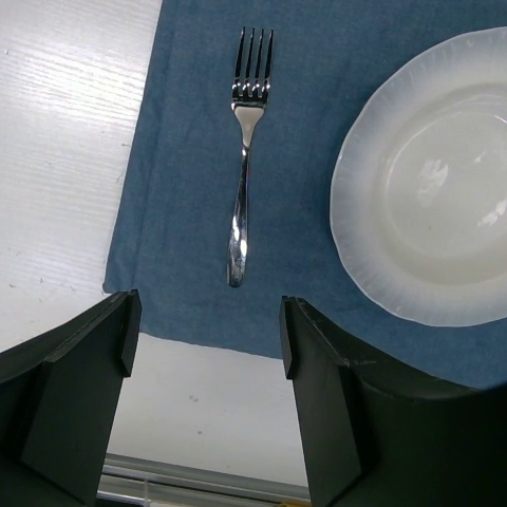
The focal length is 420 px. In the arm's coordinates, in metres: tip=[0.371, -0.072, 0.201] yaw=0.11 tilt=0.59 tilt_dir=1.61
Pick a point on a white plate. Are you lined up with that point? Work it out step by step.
White plate: pixel (446, 206)
Spot straight below the gripper: (207, 210)
Error right in the image ≈ 0.186 m
Error up in the image ≈ 0.006 m
Image right, in the arm's axes = (cos(yaw), sin(yaw)) = (cos(0.11), sin(0.11)) = (0.994, 0.110)
Image up, in the arm's axes = (-sin(yaw), cos(yaw)) = (-0.110, 0.994)
Move = error right × image right + error up × image up = 0.186 × (0.994, 0.110) + 0.006 × (-0.110, 0.994) = (0.184, 0.026) m
Goal = tip + move = (0.371, -0.072) + (0.184, 0.026) = (0.555, -0.046) m
Length of the move = √(0.184² + 0.026²) = 0.186 m
Lined up (within 0.02 m)? 0.186 ≥ 0.02, so no
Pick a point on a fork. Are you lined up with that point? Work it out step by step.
Fork: pixel (250, 94)
Spot straight below the gripper: (207, 210)
Error right in the image ≈ 0.032 m
Error up in the image ≈ 0.085 m
Image right, in the arm's axes = (cos(yaw), sin(yaw)) = (cos(0.11), sin(0.11)) = (0.994, 0.110)
Image up, in the arm's axes = (-sin(yaw), cos(yaw)) = (-0.110, 0.994)
Move = error right × image right + error up × image up = 0.032 × (0.994, 0.110) + 0.085 × (-0.110, 0.994) = (0.022, 0.088) m
Goal = tip + move = (0.371, -0.072) + (0.022, 0.088) = (0.393, 0.016) m
Length of the move = √(0.022² + 0.088²) = 0.091 m
Lined up (within 0.02 m)? 0.091 ≥ 0.02, so no
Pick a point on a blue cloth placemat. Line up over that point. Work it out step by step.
Blue cloth placemat: pixel (337, 48)
Spot straight below the gripper: (207, 210)
Error right in the image ≈ 0.091 m
Error up in the image ≈ 0.117 m
Image right, in the arm's axes = (cos(yaw), sin(yaw)) = (cos(0.11), sin(0.11)) = (0.994, 0.110)
Image up, in the arm's axes = (-sin(yaw), cos(yaw)) = (-0.110, 0.994)
Move = error right × image right + error up × image up = 0.091 × (0.994, 0.110) + 0.117 × (-0.110, 0.994) = (0.078, 0.126) m
Goal = tip + move = (0.371, -0.072) + (0.078, 0.126) = (0.449, 0.054) m
Length of the move = √(0.078² + 0.126²) = 0.148 m
Already lined up (within 0.02 m)? 0.148 ≥ 0.02, so no
